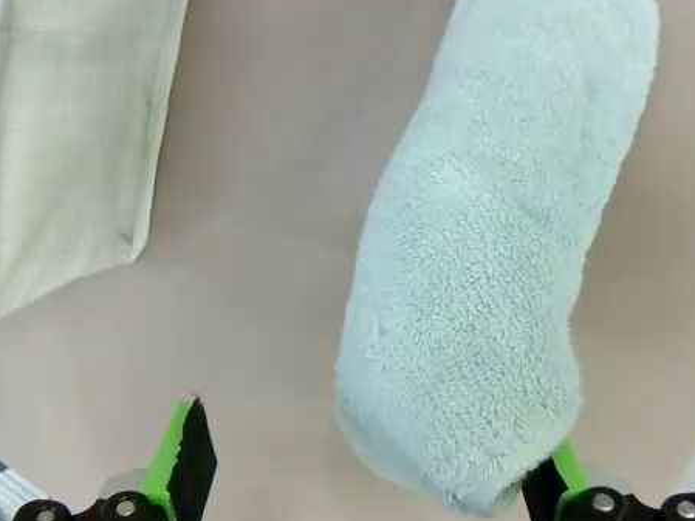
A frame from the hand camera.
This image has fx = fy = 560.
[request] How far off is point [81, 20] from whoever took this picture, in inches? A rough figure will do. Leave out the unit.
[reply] 9
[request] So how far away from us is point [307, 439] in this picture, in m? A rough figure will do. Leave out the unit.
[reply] 0.34
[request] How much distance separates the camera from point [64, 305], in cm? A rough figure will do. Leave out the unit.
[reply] 38
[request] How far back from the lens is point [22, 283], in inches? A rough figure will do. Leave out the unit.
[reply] 10
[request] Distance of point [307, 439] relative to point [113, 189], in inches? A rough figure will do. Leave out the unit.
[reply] 8
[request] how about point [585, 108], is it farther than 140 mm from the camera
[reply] Yes
